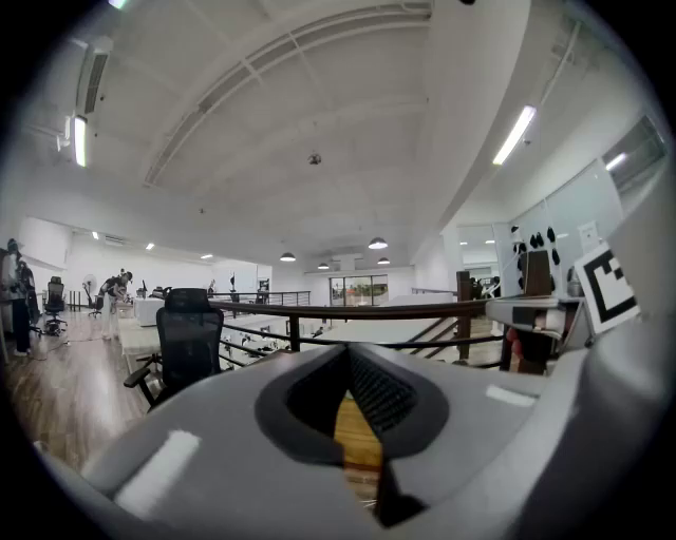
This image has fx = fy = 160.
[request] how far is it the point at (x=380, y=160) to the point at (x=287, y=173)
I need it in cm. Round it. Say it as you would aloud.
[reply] one hundred eighty-seven centimetres
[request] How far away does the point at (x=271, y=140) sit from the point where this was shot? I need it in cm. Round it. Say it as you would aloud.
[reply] two hundred eight centimetres
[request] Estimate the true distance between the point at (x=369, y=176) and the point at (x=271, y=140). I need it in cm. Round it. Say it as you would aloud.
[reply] two hundred three centimetres
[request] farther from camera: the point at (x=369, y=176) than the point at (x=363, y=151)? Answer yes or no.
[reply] yes
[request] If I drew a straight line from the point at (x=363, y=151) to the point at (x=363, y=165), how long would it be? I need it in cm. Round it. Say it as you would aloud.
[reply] thirty-four centimetres
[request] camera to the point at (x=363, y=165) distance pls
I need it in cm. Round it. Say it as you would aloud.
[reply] two hundred seventy-nine centimetres
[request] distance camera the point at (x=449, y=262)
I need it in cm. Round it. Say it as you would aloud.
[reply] two hundred eighty centimetres
